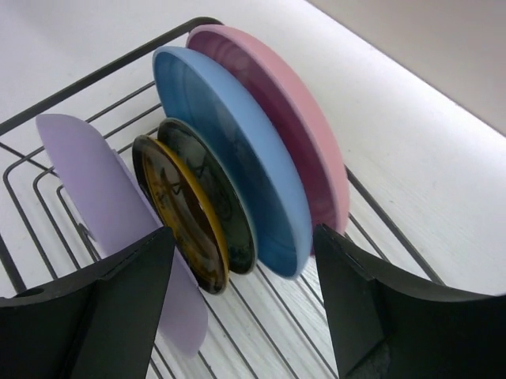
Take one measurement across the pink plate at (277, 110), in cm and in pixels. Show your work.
Physical size ≈ 13.2 cm
Edges: (217, 25), (348, 211)
Size in pixels = √((348 − 217)² + (211 − 25)²) = 228 px
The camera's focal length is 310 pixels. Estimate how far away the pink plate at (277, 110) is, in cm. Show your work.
Distance from the camera = focal length × physical size / size in pixels = 310 × 13.2 / 228 = 17.9 cm
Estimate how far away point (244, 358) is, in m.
0.303
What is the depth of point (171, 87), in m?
0.239
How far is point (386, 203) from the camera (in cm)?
35.3
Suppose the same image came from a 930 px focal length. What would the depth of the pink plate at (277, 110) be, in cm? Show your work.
Distance from the camera = focal length × physical size / size in pixels = 930 × 13.2 / 228 = 53.8 cm
